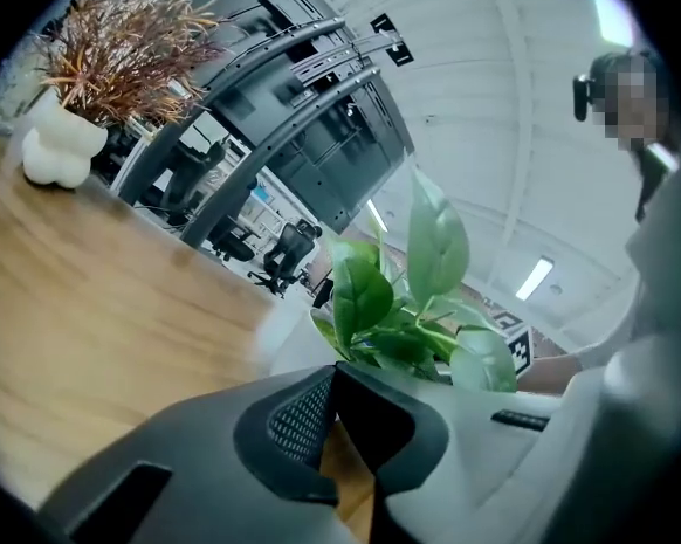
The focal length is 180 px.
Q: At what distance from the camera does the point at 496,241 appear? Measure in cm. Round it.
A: 233 cm
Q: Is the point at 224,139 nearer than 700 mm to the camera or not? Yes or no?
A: no
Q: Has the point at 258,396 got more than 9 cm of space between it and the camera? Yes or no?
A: no
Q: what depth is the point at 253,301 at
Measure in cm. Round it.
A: 28 cm
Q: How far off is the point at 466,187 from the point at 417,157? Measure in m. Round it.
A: 0.82 m
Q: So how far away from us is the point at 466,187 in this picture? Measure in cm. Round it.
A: 207 cm
